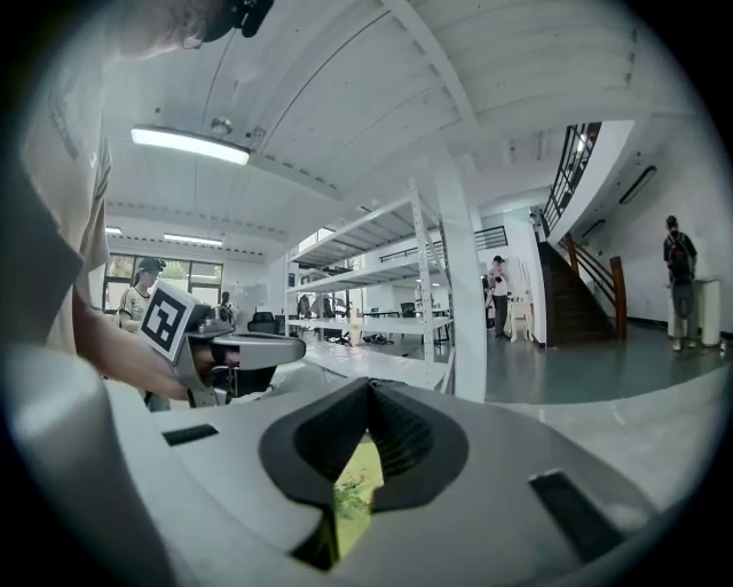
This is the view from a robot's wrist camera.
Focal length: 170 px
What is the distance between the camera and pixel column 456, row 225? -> 128 cm
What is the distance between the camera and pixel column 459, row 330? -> 122 cm
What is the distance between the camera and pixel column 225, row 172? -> 162 cm
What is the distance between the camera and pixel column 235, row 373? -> 16 cm
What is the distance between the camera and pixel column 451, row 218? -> 131 cm
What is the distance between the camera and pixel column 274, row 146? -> 146 cm
